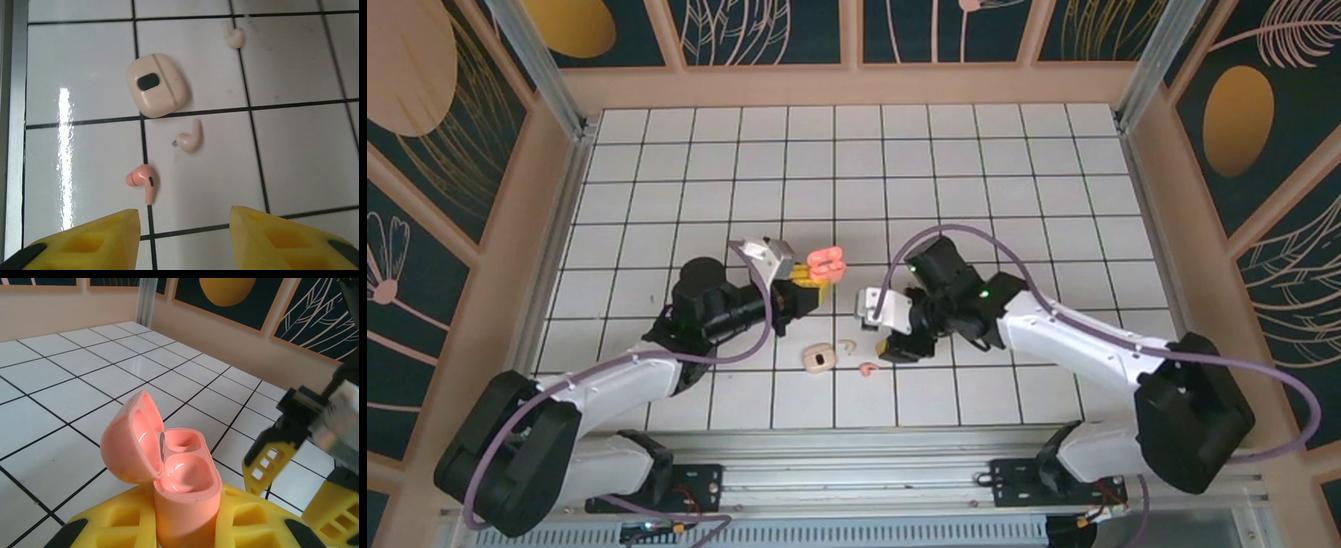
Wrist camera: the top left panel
What's the minimum gripper opening that fits around the closed cream case at (157, 84)?
A) 4 centimeters
B) 8 centimeters

A) 4 centimeters

How far away does the closed cream case at (157, 84) sit from the point where this was shot?
A) 18 centimeters
B) 25 centimeters
C) 35 centimeters
D) 13 centimeters

A) 18 centimeters

Tell me the distance from the camera to the pink earbud at (143, 181).
A) 9 centimeters
B) 18 centimeters

B) 18 centimeters

What's the distance to the cream earbud at (191, 140) from the camera position?
A) 29 centimeters
B) 45 centimeters
C) 19 centimeters

C) 19 centimeters

